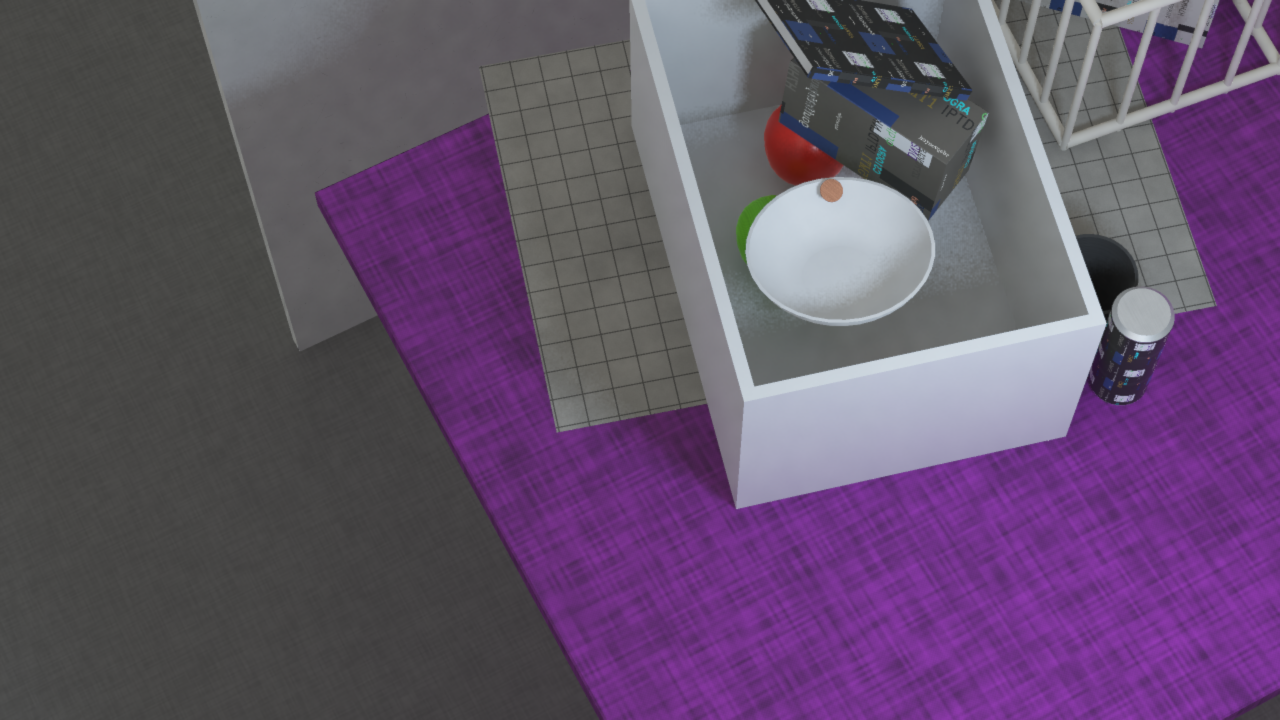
Measured from the camera, the coin at (831, 190) is 2.1 metres away.
The bowl at (840, 252) lies at roughly 2.1 metres from the camera.
The can at (1131, 345) has a depth from the camera of 2.1 metres.
